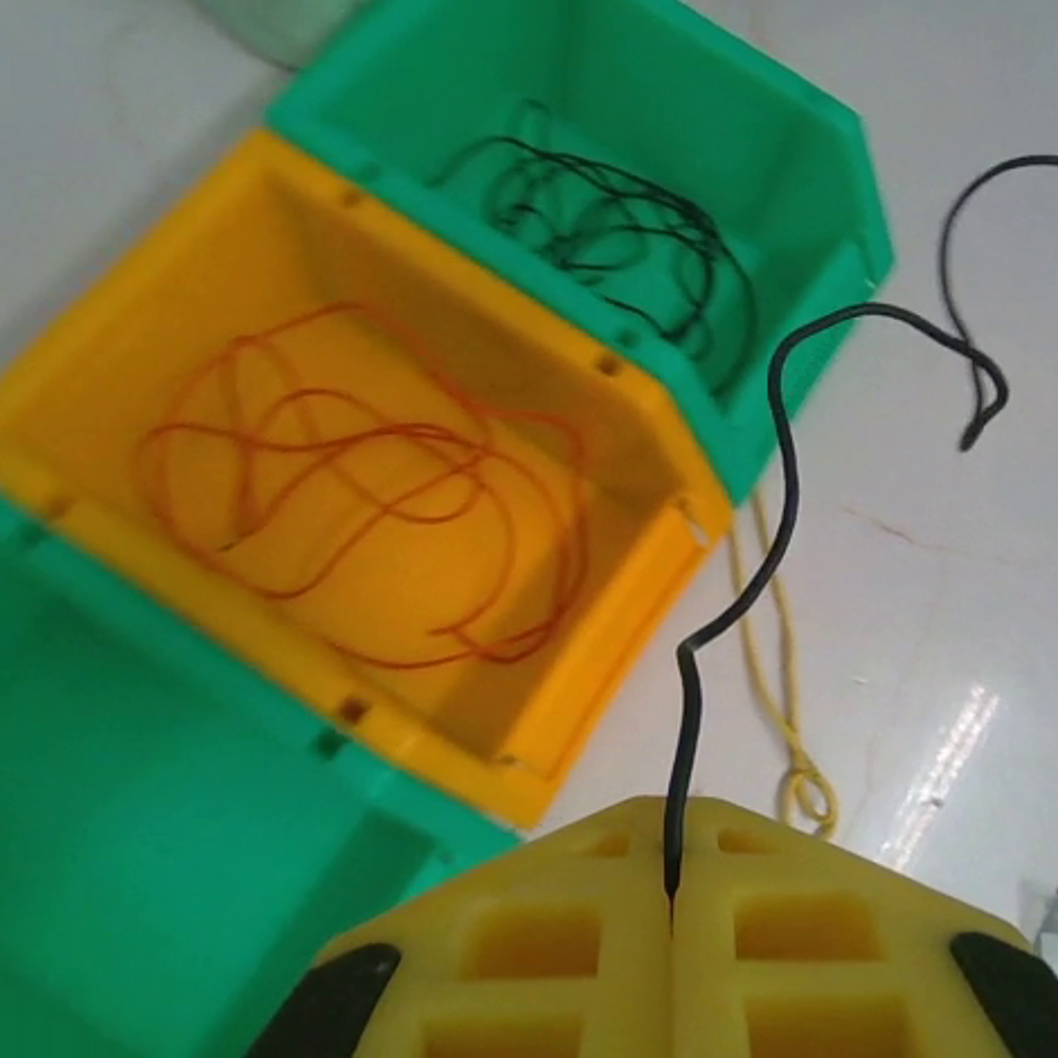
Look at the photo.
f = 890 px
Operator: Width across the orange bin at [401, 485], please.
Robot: About 0.120 metres.
